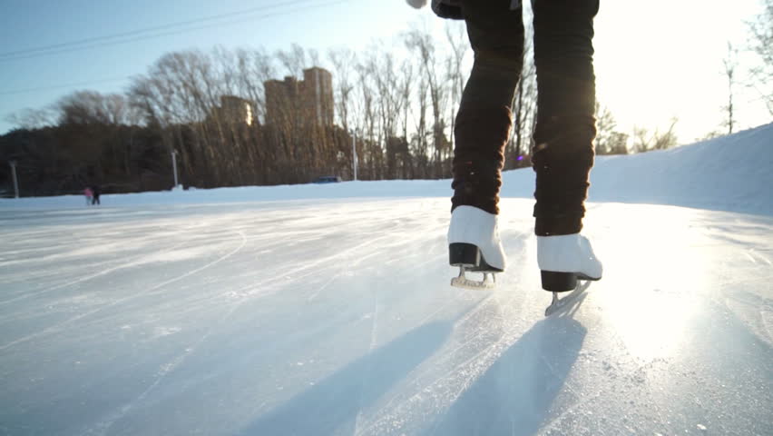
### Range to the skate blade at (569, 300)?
about 81.8 cm

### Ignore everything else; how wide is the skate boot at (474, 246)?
about 11.2 cm

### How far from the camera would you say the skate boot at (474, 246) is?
about 80.5 cm

